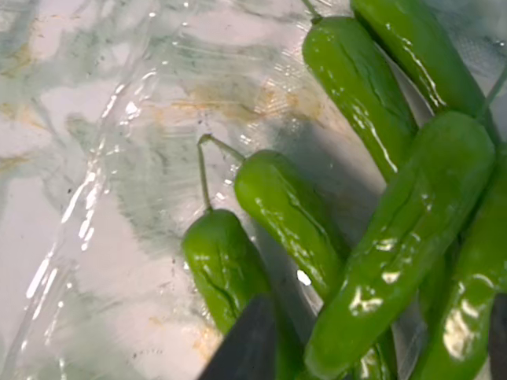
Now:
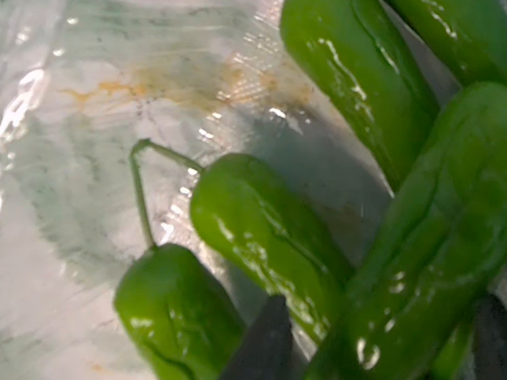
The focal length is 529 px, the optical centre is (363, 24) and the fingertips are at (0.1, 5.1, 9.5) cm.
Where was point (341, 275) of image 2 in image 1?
[336, 234]
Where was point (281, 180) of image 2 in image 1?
[298, 171]
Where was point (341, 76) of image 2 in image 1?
[338, 89]
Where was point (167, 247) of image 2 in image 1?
[218, 210]
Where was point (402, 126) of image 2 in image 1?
[384, 123]
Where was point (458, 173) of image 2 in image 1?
[431, 170]
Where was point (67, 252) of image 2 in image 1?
[140, 230]
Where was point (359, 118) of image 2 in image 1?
[356, 123]
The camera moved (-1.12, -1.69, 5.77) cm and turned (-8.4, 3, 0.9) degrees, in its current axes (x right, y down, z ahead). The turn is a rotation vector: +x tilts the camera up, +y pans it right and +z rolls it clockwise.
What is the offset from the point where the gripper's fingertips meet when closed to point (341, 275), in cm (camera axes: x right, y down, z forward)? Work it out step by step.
Same point in image 1: (336, 234)
Lens distortion: small
Corrected for the turn = (336, 234) rotated by (8.4, -3, -0.9) degrees = (313, 150)
Parallax in y = 150 - 275 = -125 px
Pixels from centre = 150 - 24 = 126 px
Depth = (focal length * move down - pixels from centre * move ahead) / parallax = (529 * (-1.69) - 126 * 5.77) / (-125) = (-894.01 - 727.02) / (-125) = -1621.03 / (-125) = 13.0 cm
Right of the camera ~ -0.5 cm
Down from the camera ~ 5.8 cm
Offset = (right, down, depth) - fingertips = (-0.5, 5.8, 13.0) - (0.1, 5.1, 9.5) = (-0.6, 0.7, 3.5) cm
Between the fingers? no
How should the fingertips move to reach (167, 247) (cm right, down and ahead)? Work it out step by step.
Same point in image 1: (218, 210)
Lens distortion: small
Corrected for the turn = (218, 210) rotated by (8.4, -3, -0.9) degrees = (196, 131)
Parallax in y = 131 - 247 = -116 px
Pixels from centre = 131 - 24 = 107 px
Depth = (focal length * move down - pixels from centre * move ahead) / parallax = (529 * (-1.69) - 107 * 5.77) / (-116) = (-894.01 - 617.39) / (-116) = -1511.4 / (-116) = 13.0 cm
Right of the camera ~ -4.9 cm
Down from the camera ~ 5.1 cm
Offset = (right, down, depth) - fingertips = (-4.9, 5.1, 13.0) - (0.1, 5.1, 9.5) = (-5.0, 0.0, 3.5) cm
Between the fingers? no
